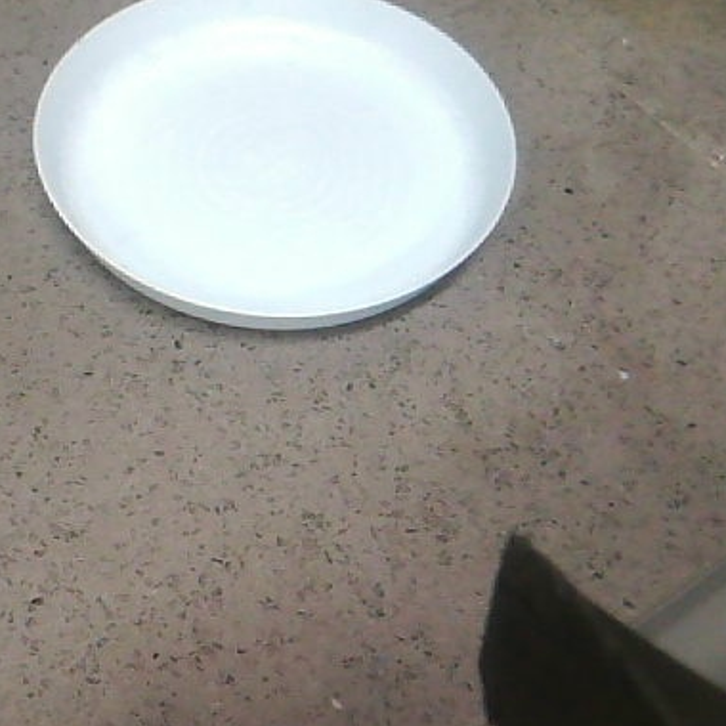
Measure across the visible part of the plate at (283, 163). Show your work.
Actual span ≈ 17.9 cm
Edge pixels: (37, 162), (514, 162)
Span in pixels = 514 - 37 = 477 px
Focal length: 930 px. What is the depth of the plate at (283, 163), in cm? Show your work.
Distance = focal length × actual span / span in pixels = 930 × 17.9 / 477 = 34.9 cm
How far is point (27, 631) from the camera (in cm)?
27.3
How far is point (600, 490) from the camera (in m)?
0.303
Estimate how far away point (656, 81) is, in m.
0.411
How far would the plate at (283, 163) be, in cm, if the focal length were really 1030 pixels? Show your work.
Distance = focal length × actual span / span in pixels = 1030 × 17.9 / 477 = 38.7 cm
